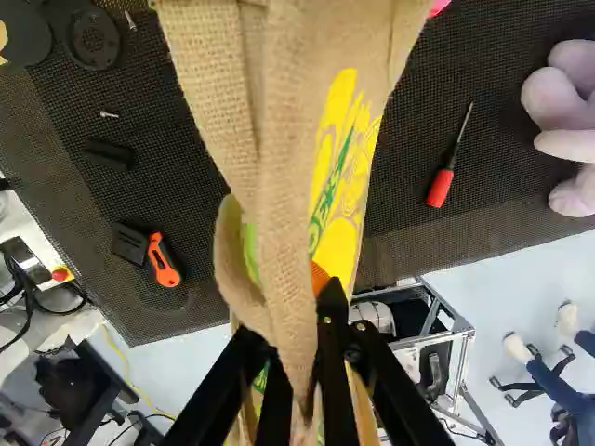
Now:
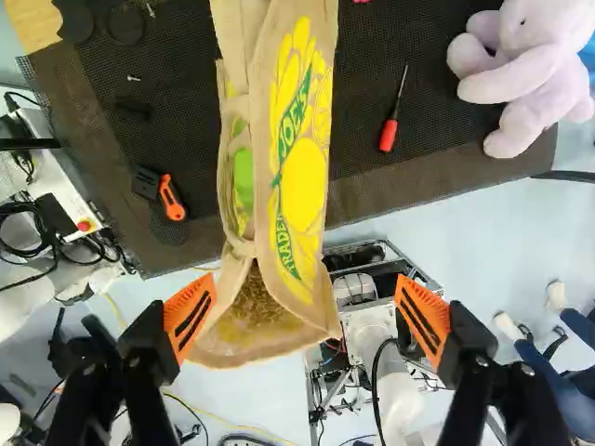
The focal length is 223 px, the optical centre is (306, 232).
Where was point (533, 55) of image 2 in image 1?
out of view
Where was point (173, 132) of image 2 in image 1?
[164, 183]
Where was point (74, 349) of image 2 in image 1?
[62, 374]
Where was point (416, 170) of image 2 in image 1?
[467, 227]
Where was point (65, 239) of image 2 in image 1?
[38, 286]
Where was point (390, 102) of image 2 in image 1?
[446, 148]
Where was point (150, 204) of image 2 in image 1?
[135, 269]
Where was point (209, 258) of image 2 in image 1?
[210, 326]
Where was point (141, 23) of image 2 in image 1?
[117, 39]
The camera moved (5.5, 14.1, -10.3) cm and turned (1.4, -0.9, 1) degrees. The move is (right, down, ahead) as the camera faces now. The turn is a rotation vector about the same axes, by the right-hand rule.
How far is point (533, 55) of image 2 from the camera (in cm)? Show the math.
Same point in image 1: out of view, so can't triangulate
Depth by eye ~ 30.4 cm
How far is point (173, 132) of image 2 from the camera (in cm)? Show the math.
Same point in image 1: (164, 183)
Lens distortion: small
With the camera's turn undone = (164, 183) rotated by (-1.4, 0.9, -1) degrees = (169, 192)
Parallax in y = 192 - 132 = 60 px
Pixels from centre = 192 - 232 = -40 px
Depth = (focal length * move down - pixels from centre * move ahead) / parallax = (223 * 14.1 - (-40) * (-10.3)) / 60 = (3144.3 - 412) / 60 = 2732.3 / 60 = 45.5 cm
